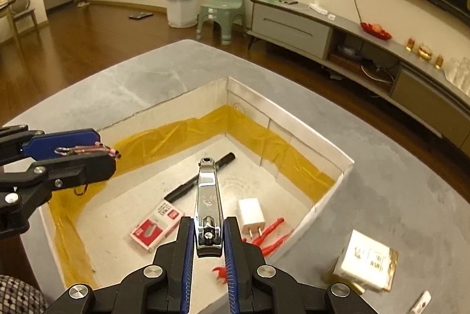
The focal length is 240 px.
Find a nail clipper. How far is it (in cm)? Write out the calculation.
Pixel: (207, 205)
Endpoints: (195, 207), (221, 207)
Size in the image = 221 - 195 = 26 px
Physical size ~ 1.4 cm
Depth = focal length * physical size / size in the image = 240 * 1.4 / 26 = 12.9 cm
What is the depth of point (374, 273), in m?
0.20
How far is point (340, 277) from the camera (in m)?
0.23
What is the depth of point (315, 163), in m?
0.29
